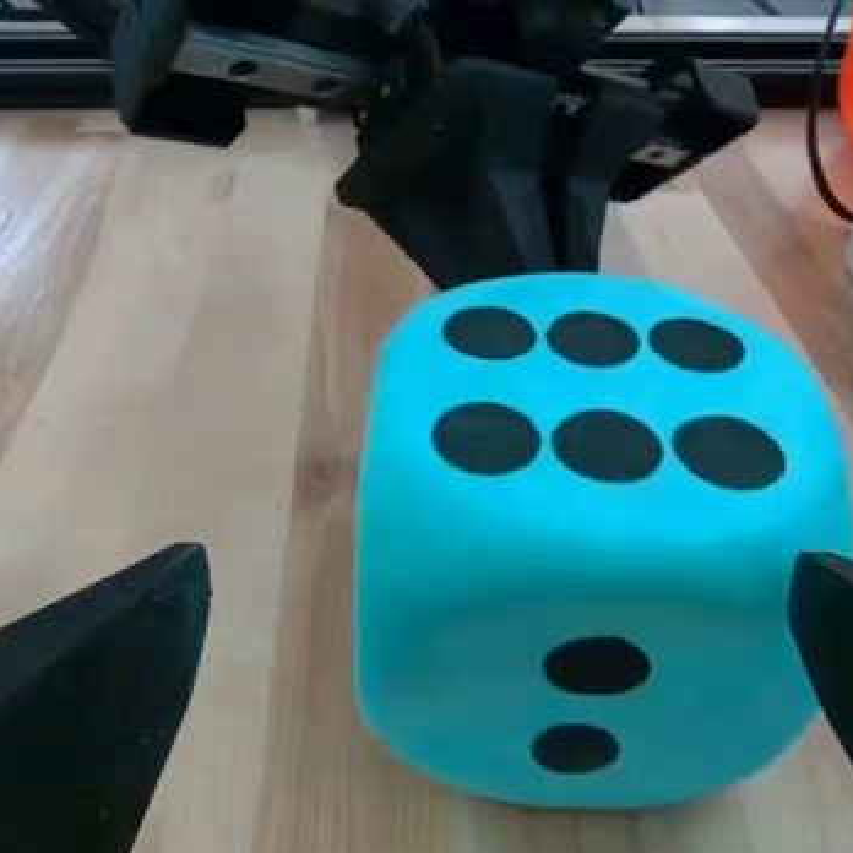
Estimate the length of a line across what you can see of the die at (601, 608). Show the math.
True size ≈ 10.0 cm
Endpoints: (588, 807), (623, 281)
Size in the image = √((623 - 588)² + (807 - 281)²) = 527 px
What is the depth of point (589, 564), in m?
0.113
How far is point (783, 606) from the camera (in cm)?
11.7
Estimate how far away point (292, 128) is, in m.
0.421
